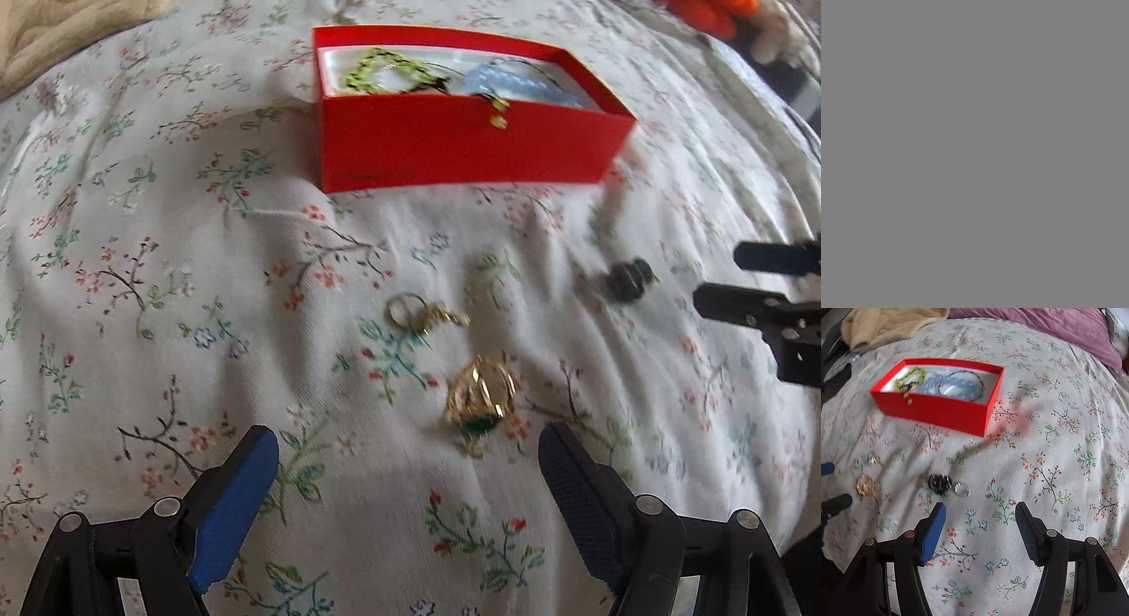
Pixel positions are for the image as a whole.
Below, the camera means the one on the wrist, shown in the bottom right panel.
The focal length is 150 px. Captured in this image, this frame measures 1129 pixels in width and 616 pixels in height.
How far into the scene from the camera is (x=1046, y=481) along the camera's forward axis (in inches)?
6.30

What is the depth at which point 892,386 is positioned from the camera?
18.5cm

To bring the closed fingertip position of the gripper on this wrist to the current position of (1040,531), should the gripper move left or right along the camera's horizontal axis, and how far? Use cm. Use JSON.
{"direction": "right", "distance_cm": 3.2}

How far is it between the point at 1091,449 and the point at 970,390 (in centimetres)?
20.3

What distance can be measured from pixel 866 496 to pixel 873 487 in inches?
0.72

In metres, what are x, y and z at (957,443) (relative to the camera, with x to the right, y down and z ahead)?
(-0.023, -0.023, 0.185)

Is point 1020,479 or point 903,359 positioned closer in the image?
point 1020,479

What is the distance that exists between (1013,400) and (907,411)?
16.7cm

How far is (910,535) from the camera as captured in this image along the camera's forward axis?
0.071m

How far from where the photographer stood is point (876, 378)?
263 millimetres

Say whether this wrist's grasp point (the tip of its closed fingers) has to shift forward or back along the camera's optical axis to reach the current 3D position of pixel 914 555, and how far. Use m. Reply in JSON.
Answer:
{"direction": "back", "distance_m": 0.067}

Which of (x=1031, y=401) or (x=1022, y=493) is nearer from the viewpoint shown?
(x=1022, y=493)

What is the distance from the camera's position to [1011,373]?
24.4 cm

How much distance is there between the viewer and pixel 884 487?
0.158 metres

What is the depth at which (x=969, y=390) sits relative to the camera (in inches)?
6.95

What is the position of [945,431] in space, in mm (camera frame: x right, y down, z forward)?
(-39, -41, 189)

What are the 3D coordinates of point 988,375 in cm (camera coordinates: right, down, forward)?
(1.8, -12.6, 18.4)

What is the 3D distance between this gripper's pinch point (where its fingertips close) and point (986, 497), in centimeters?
3.1

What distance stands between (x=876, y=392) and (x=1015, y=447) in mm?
208

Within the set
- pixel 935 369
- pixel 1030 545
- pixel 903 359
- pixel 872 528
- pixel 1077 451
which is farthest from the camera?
pixel 903 359

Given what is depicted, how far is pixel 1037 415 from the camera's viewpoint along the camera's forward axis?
200 millimetres

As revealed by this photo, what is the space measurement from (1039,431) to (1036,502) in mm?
96

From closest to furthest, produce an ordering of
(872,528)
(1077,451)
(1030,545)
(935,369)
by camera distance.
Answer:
(1030,545), (872,528), (1077,451), (935,369)

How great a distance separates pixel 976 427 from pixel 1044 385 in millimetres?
180

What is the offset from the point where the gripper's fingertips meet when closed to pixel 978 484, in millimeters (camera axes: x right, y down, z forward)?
(-3, -16, 36)

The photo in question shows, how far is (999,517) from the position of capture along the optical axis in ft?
0.479

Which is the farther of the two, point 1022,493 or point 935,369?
point 935,369
